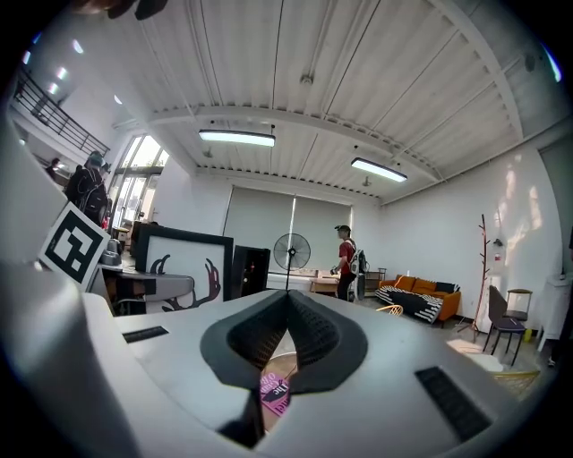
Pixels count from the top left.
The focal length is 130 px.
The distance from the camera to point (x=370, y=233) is 143.9 in.
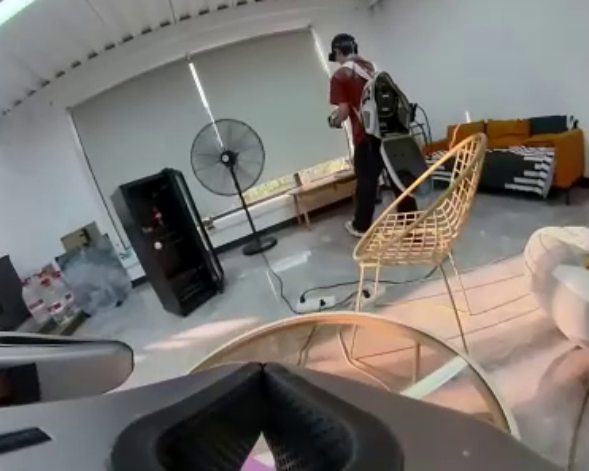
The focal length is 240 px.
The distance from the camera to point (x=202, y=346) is 50.1 in.
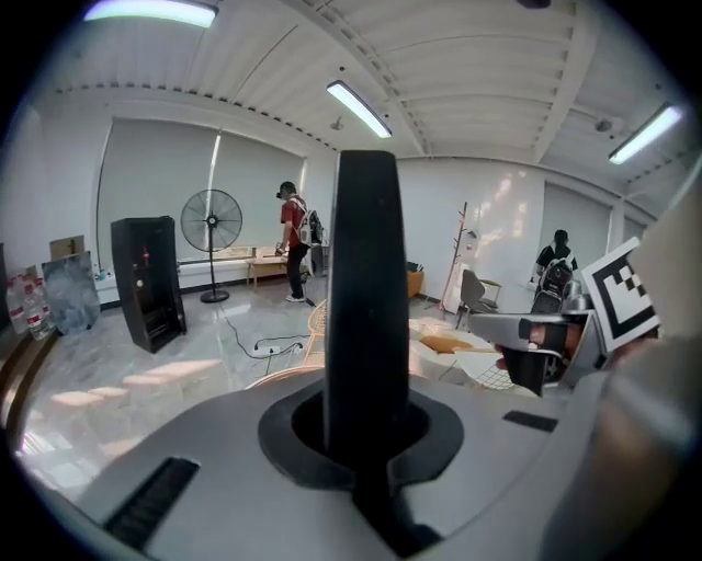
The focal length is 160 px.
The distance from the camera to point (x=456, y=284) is 97.0 in.
